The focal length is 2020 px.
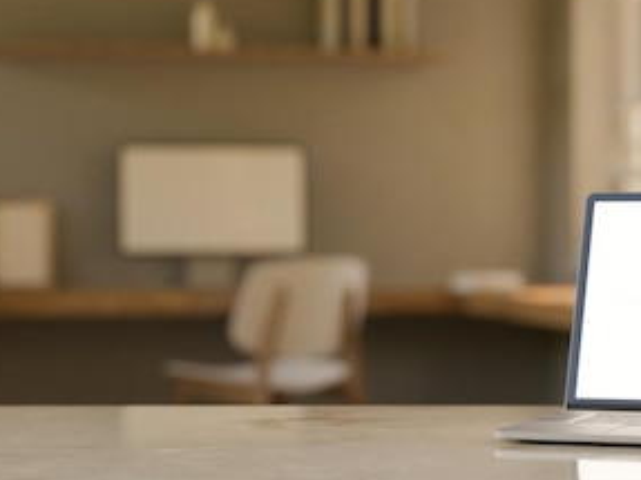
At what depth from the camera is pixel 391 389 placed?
697cm

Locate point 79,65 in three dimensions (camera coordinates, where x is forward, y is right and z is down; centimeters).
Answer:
(678, -80, -58)

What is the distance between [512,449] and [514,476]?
0.17 m

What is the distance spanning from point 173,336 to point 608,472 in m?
5.31

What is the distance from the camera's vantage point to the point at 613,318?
1991 mm

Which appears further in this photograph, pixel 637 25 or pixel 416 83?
pixel 416 83

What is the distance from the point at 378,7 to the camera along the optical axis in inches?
266

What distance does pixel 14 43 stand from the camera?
6652 millimetres

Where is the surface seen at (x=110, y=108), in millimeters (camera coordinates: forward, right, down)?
(6801, -700, -440)

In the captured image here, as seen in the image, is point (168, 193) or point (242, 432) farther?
point (168, 193)

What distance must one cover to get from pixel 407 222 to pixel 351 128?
375mm

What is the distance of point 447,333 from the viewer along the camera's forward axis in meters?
6.96

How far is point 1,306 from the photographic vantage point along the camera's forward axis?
6.26m

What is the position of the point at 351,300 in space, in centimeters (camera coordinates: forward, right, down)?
(591, 9, 18)

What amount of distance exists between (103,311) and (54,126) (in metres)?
0.84

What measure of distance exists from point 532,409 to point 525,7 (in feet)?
16.1

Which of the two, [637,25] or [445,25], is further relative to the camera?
[445,25]

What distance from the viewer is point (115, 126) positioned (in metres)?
6.80

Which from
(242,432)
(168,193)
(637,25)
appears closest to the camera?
(242,432)

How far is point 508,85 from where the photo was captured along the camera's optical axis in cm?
695

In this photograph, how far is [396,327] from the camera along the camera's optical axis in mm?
6947

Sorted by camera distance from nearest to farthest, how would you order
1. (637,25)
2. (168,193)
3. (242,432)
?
(242,432) < (637,25) < (168,193)

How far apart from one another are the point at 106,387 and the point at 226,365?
1.34ft
